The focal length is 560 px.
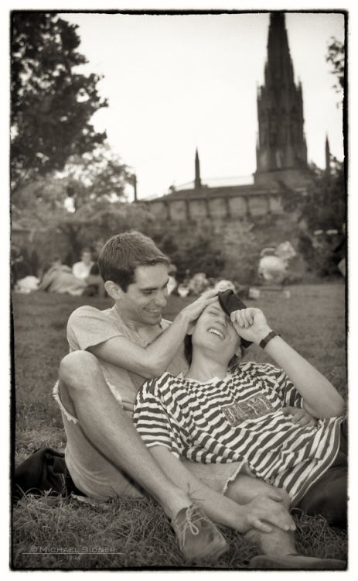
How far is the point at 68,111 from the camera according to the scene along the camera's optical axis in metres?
3.22

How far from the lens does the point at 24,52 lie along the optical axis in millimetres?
3049

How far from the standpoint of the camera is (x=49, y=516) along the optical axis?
2.62 m

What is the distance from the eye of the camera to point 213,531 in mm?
2307

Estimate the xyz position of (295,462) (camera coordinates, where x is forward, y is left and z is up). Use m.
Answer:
(2.43, -0.50, -0.74)

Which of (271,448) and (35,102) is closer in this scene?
(271,448)

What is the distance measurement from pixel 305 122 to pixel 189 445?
1.85 metres

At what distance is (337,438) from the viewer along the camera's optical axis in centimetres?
252

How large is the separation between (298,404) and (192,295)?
0.89 metres

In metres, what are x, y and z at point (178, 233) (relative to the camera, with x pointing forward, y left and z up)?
(3.25, 0.00, 0.33)

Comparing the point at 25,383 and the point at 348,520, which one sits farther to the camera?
the point at 25,383

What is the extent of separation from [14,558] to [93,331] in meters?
1.13

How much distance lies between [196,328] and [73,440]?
30.7 inches

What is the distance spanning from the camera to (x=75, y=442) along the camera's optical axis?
8.67 feet

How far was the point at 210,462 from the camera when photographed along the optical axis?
8.13 ft

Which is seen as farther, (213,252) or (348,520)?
(213,252)

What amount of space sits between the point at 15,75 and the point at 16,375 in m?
1.61

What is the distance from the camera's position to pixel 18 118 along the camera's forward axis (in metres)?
3.06

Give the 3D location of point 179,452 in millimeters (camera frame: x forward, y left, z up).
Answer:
(2471, -3, -707)

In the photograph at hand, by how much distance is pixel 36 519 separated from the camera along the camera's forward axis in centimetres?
267

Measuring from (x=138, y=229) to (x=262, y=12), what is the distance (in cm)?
133
